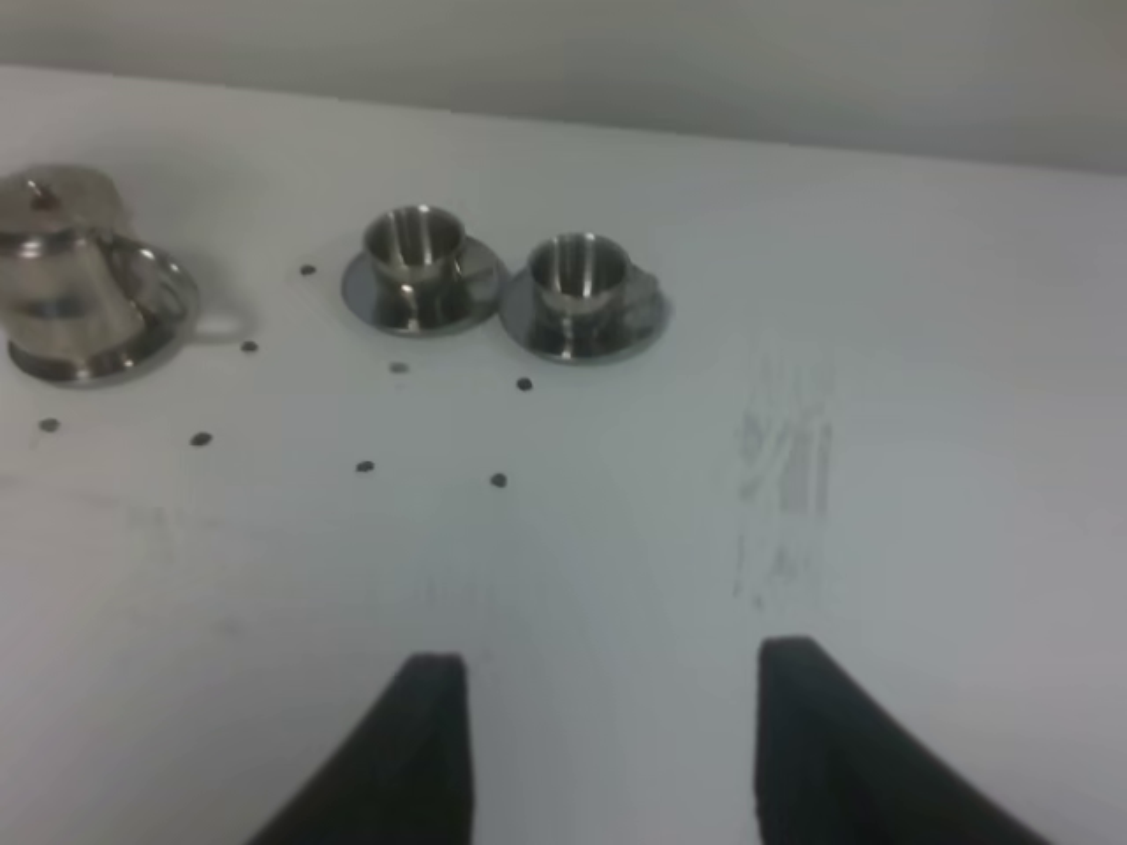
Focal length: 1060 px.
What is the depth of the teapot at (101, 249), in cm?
55.1
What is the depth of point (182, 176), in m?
0.719
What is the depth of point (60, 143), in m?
0.749
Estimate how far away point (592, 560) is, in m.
0.488
